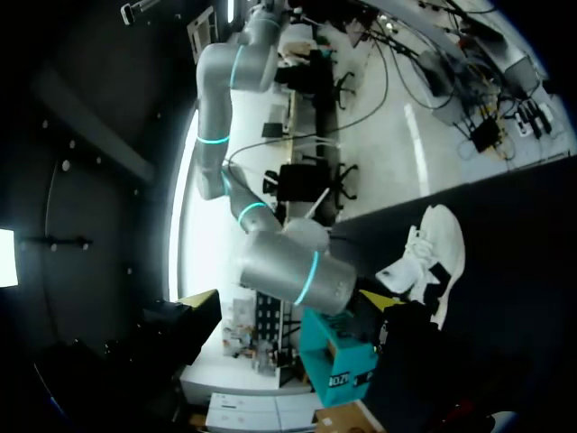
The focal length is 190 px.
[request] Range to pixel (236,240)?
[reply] About 3.096 m.
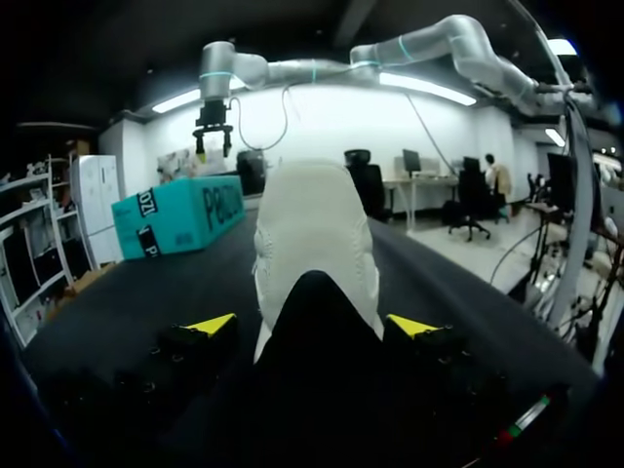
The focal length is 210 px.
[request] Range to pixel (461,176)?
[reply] About 2.432 m.
